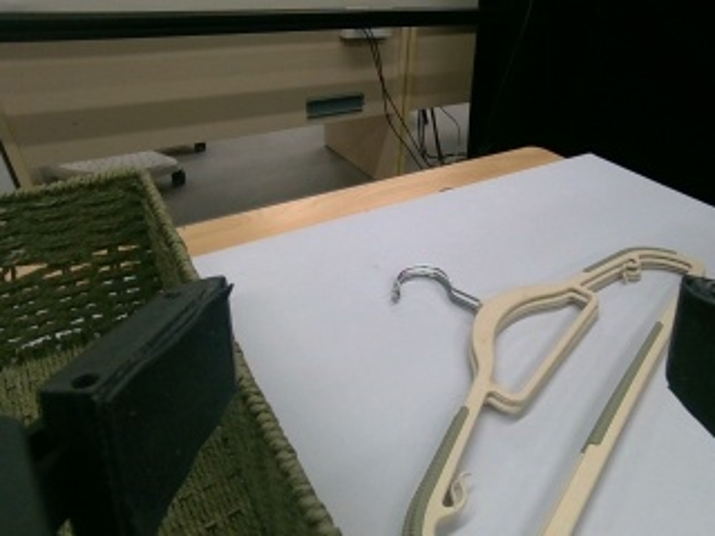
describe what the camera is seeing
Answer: Cream clothes hangers with metal hooks lie on a white surface beside a green woven basket, with black gripper fingers at the edges and office furniture behind.
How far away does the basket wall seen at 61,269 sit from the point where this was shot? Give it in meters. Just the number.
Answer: 0.333
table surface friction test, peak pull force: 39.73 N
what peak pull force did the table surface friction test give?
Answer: The peak pull force was 39.73 N.
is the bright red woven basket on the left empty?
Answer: The basket is green, not red.
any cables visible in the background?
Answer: Yes, some dark cables hang down near the desk at the back.
